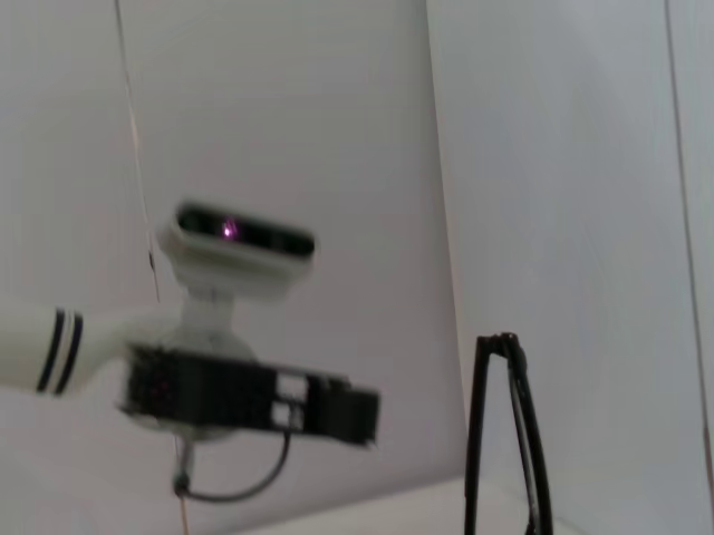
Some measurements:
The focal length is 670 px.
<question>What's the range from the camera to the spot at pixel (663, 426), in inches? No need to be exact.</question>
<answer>23 inches.</answer>
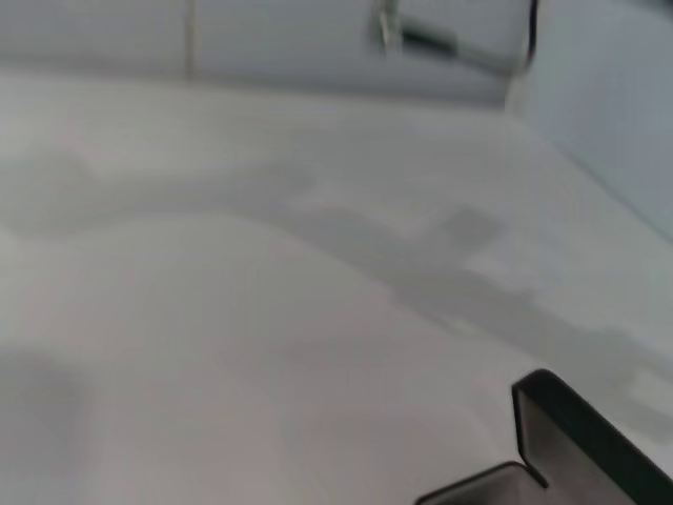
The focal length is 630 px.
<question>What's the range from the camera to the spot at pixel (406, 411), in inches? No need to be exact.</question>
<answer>13 inches.</answer>
